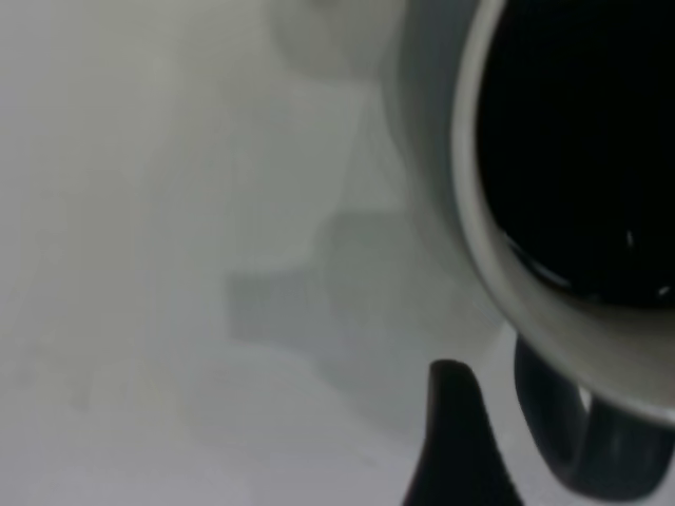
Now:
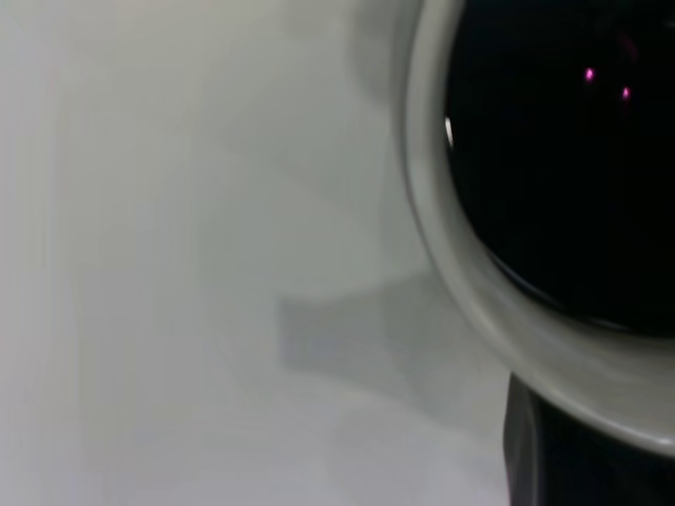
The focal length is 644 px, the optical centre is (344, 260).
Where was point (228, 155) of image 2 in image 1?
out of view
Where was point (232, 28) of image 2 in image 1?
out of view
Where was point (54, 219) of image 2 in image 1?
out of view
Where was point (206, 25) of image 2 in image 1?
out of view
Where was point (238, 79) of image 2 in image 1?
out of view
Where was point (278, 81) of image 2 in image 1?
out of view
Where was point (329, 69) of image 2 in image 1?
out of view
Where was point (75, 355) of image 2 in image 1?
out of view
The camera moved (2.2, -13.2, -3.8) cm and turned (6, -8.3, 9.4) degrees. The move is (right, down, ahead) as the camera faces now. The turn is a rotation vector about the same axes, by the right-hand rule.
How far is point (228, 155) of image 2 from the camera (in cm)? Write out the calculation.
In image 1: out of view, so can't triangulate
Depth by eye ≈ 19.4 cm
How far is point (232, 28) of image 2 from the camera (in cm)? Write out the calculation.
In image 1: out of view, so can't triangulate
Depth by eye ≈ 18.3 cm
